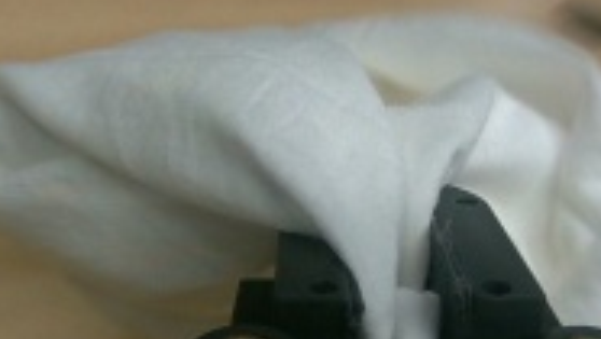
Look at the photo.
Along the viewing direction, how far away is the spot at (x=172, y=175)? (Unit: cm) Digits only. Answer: 10.2
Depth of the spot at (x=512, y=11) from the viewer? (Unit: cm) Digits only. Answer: 43.1
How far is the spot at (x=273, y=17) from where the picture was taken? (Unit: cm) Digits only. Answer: 36.8
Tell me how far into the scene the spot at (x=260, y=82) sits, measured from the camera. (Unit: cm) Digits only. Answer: 10.9
